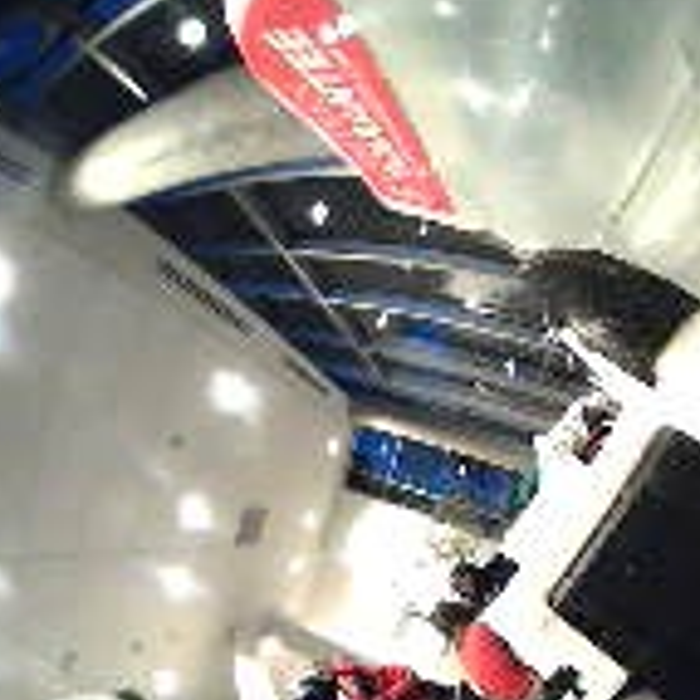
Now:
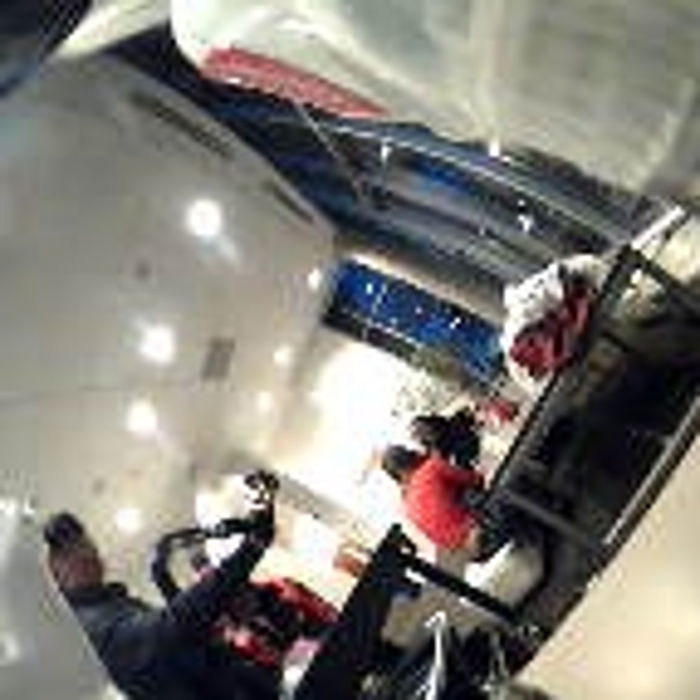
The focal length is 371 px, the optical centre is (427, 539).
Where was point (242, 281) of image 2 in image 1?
[268, 450]
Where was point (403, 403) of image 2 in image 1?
[431, 556]
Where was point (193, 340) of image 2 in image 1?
[227, 507]
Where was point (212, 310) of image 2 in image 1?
[244, 478]
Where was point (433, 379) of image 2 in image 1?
[456, 530]
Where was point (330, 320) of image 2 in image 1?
[351, 483]
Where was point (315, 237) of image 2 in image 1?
[330, 405]
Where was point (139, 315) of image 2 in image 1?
[174, 482]
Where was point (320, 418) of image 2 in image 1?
[349, 578]
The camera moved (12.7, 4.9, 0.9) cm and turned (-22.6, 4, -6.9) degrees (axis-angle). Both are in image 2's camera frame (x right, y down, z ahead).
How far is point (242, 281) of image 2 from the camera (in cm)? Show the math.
Same point in image 1: (268, 450)
Lens distortion: too large to triangulate
Depth ≈ 397.1 cm
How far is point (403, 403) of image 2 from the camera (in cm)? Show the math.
Same point in image 1: (431, 556)
Lens distortion: small
With the camera's turn undone = (431, 556) rotated by (22.6, -4, 6.9) degrees = (411, 403)
Shift in x = 411 − 403 = 8 px, too small to triangulate
Depth ≈ 614.2 cm
